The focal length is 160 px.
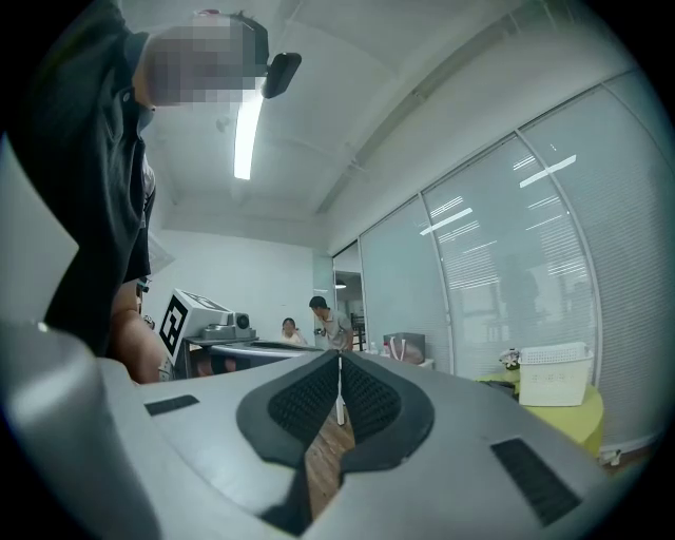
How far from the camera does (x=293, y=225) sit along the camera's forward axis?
10.110ft

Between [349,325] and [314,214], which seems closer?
[349,325]

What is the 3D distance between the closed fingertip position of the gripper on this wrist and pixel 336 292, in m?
2.835

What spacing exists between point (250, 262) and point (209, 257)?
0.736 metres

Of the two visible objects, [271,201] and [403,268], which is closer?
[403,268]

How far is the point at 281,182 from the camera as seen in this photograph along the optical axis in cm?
254.6

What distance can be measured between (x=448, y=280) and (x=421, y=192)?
0.924m

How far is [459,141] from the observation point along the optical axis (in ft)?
3.403

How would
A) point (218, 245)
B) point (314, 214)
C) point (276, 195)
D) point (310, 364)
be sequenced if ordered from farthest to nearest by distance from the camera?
point (314, 214) > point (276, 195) > point (218, 245) > point (310, 364)

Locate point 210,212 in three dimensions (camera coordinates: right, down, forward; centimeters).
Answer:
(-240.7, -107.5, 243.1)

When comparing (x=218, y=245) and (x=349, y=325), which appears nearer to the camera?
(x=349, y=325)

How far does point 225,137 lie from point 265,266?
2.105m

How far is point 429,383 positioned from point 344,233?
2.768 meters

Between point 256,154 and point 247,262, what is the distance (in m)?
1.740

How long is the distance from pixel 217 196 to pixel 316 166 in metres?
2.044

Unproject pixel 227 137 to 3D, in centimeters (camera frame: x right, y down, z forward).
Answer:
(-153.1, -182.0, 154.8)

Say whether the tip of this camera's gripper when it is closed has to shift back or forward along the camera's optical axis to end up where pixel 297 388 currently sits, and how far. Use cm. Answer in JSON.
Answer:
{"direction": "back", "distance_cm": 4.2}

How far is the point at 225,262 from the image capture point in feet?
7.838

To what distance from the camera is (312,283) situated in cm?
289.4

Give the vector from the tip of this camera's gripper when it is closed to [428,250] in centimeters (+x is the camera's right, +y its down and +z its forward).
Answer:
(85.1, -23.2, 126.6)

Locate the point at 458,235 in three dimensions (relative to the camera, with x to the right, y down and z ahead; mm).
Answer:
(1001, -284, 1138)

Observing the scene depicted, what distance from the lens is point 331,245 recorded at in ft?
10.348

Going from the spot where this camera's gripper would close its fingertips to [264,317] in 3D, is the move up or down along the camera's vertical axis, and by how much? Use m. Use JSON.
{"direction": "down", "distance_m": 0.745}

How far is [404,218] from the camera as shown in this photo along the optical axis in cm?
165.1

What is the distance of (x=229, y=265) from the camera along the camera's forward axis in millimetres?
2408

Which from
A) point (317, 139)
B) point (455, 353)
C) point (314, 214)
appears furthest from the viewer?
point (314, 214)

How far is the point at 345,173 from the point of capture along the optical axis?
90.62 inches
